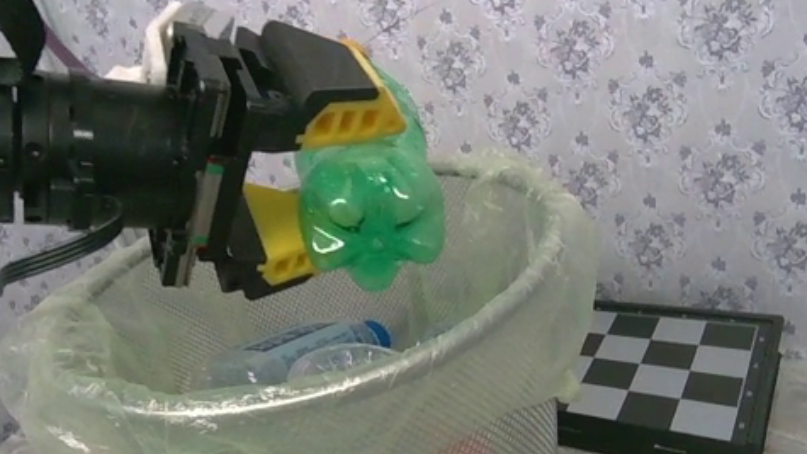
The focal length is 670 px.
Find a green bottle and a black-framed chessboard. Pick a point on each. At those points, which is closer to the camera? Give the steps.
Green bottle: pixel (369, 194), depth ≈ 26.4 cm
Black-framed chessboard: pixel (678, 380), depth ≈ 55.0 cm
Comparison: 26.4 < 55.0
Closer: green bottle
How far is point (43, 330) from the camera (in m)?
0.33
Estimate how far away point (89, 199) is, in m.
0.23
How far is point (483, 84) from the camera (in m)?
0.64
